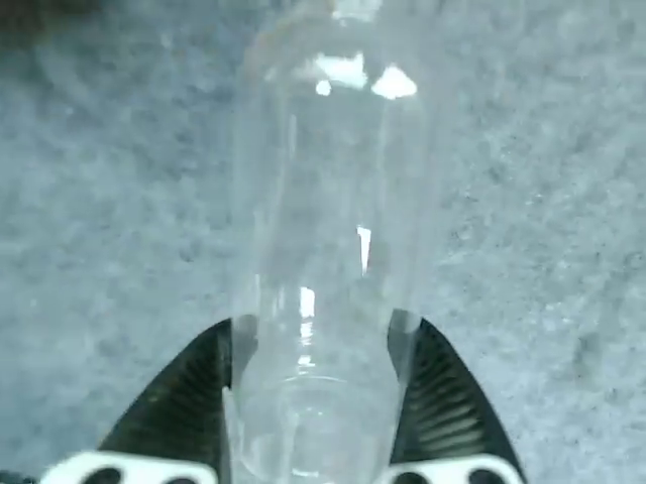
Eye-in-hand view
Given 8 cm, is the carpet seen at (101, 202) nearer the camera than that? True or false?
False
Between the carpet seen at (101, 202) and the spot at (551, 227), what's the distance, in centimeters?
16.8
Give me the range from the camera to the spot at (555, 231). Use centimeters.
17.8
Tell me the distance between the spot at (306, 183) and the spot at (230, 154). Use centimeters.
3.2
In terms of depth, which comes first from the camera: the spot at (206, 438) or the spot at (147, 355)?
spot at (206, 438)
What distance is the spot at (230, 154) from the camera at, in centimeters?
16.1
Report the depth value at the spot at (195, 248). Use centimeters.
17.0
